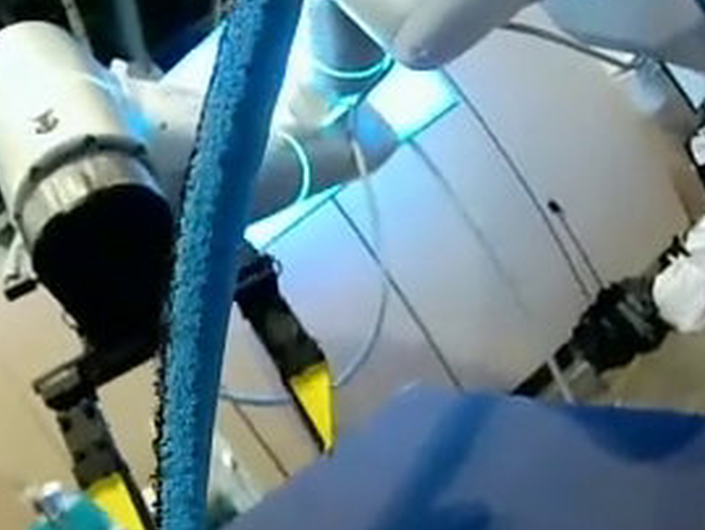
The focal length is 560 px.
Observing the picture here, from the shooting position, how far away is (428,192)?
7.692 ft

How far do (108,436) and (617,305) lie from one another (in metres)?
2.356

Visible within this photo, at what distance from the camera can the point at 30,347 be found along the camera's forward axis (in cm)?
199.7

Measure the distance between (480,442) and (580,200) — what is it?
2.097 m

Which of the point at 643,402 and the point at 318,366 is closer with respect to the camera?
the point at 318,366

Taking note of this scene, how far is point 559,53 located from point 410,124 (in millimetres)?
1403

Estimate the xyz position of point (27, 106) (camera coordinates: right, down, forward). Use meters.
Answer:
(-0.189, -0.105, 0.288)

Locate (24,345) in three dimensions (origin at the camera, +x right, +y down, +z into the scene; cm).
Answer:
(-135.0, 31.0, 199.8)

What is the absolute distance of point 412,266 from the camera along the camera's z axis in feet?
7.528

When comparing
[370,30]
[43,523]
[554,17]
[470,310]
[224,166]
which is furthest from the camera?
[470,310]

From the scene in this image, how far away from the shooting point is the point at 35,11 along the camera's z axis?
468.0 cm

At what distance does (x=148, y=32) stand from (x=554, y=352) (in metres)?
6.083

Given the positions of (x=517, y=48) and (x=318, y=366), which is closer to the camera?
(x=318, y=366)

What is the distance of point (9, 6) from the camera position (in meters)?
4.336

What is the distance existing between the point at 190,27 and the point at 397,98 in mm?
6323

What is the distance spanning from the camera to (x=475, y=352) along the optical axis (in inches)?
91.75

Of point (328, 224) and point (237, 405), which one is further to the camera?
point (328, 224)

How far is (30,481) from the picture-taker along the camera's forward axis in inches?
76.44

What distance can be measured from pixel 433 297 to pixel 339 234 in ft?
1.538

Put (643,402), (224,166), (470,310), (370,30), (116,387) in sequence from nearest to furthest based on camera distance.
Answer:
(224,166) < (370,30) < (643,402) < (116,387) < (470,310)

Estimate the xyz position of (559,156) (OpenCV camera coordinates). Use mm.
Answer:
(1002, -529, 2481)

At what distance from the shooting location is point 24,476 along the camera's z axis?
1941 mm

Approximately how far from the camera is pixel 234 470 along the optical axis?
5.735 feet
